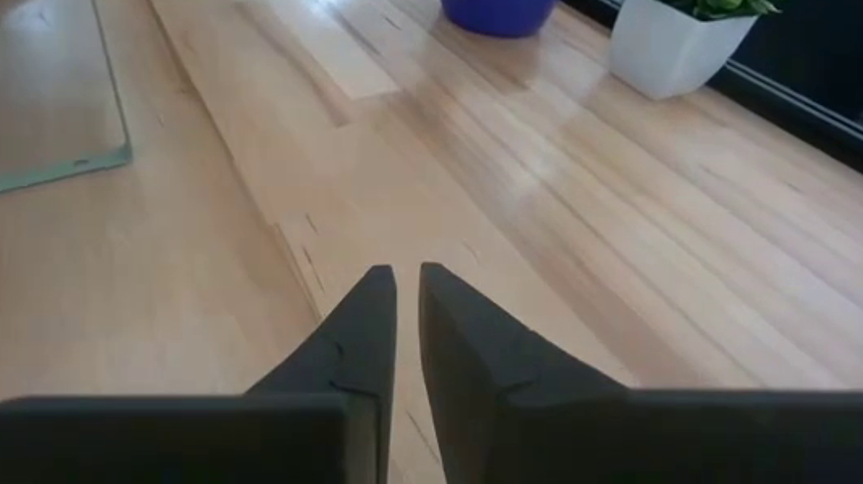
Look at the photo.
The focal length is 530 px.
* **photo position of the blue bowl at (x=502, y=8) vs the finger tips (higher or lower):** Higher
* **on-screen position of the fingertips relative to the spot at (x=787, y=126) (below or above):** Below
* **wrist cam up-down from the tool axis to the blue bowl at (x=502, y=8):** Up 5 cm
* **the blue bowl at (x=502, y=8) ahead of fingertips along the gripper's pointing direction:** 37 cm
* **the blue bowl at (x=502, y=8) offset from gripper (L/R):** Right 11 cm
